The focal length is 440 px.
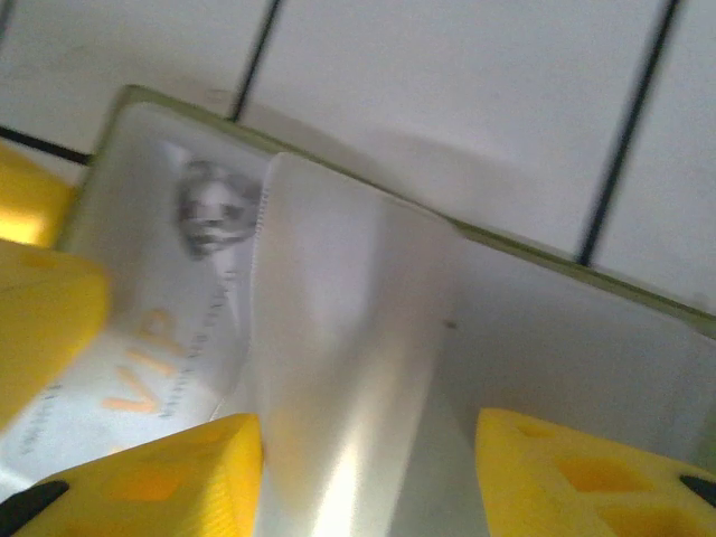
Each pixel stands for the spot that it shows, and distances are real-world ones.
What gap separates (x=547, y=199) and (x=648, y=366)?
42mm

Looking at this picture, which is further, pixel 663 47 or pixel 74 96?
pixel 74 96

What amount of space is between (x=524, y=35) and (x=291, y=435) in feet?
0.362

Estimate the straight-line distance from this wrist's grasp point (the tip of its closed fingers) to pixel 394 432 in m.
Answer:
0.007

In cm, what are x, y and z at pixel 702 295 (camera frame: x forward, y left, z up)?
(9.5, -7.5, -0.5)

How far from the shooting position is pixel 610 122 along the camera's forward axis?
102 millimetres

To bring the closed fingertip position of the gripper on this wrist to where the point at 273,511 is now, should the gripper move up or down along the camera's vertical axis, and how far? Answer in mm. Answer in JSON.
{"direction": "down", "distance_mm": 18}

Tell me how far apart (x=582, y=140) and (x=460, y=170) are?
29 mm

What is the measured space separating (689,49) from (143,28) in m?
0.150

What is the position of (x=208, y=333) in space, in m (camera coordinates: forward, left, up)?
(0.104, 0.035, -0.014)

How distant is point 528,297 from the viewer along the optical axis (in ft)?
0.320

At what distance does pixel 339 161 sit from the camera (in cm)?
11.8

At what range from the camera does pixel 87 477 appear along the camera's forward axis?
2.60 inches

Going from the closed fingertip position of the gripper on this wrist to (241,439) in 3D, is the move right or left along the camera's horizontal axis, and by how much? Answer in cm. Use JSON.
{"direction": "left", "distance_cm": 2.3}

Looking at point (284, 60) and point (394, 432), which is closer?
point (394, 432)

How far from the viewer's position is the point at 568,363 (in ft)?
0.309

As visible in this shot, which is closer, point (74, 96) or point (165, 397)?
point (165, 397)

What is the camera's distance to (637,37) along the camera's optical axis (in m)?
0.103

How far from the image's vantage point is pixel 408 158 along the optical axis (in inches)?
4.46

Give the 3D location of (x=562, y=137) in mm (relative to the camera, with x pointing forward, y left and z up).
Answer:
(105, -49, 32)

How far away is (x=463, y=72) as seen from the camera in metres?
0.112

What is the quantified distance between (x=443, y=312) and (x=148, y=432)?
0.251 feet

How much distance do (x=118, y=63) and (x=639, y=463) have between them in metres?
0.168

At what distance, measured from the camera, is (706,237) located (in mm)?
96

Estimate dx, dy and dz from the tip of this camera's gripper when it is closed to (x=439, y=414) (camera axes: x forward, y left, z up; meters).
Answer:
(0.005, -0.016, 0.003)
